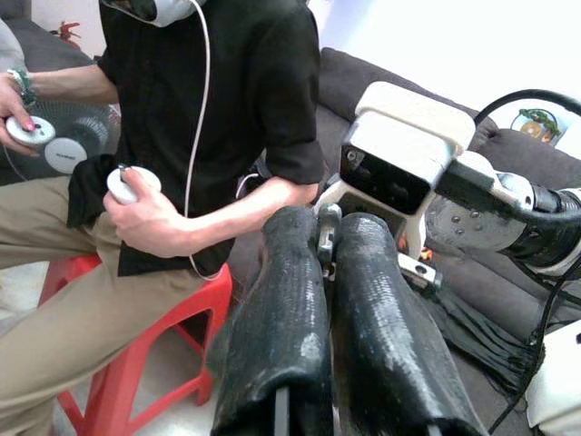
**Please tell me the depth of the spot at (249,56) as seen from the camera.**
19.1 inches

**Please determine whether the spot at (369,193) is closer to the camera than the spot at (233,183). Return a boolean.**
True

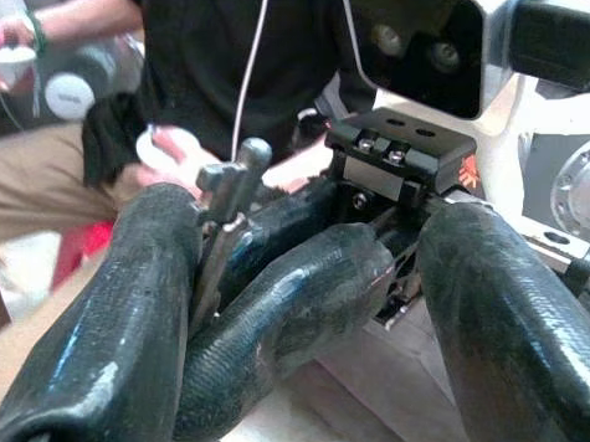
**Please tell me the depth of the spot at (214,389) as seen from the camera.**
3.4 inches

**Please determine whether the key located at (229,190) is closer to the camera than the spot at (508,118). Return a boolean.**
True

